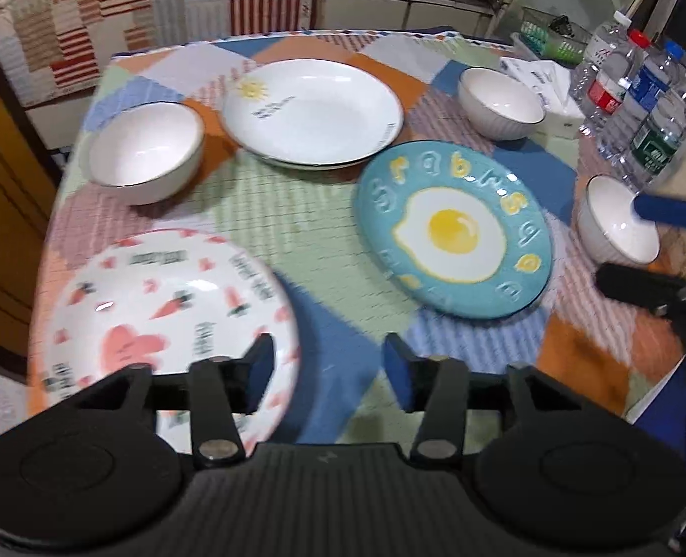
Give me the range from the camera to the white sun plate at pixel [313, 112]. Use inches. Just the number.
=> 15.8
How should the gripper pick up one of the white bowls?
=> Grip the rim gently, keeping it level
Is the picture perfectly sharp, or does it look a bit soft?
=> A bit soft
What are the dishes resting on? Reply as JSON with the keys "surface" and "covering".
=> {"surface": "table", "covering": "multicolored patchwork-pattern cloth"}
